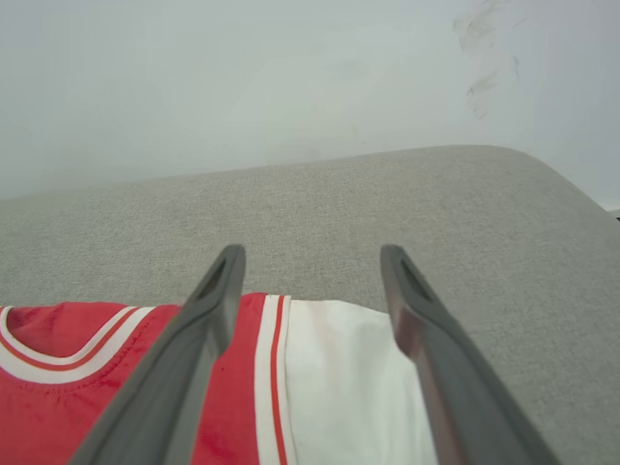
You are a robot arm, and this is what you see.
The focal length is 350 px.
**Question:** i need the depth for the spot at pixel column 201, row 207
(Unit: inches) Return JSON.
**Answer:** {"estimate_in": 13.8}

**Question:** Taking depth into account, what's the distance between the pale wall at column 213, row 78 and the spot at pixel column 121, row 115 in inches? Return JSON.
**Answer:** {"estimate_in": 6.1}

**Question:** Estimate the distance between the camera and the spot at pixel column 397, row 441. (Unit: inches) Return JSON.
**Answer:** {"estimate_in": 6.9}

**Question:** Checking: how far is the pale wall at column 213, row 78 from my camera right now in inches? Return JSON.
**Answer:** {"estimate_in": 19.6}

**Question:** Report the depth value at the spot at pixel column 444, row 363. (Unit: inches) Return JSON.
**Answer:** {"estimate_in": 2.8}

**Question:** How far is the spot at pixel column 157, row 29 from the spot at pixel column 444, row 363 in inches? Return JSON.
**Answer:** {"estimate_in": 21.1}

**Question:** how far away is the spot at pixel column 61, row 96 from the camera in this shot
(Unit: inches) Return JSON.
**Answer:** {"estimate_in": 19.3}

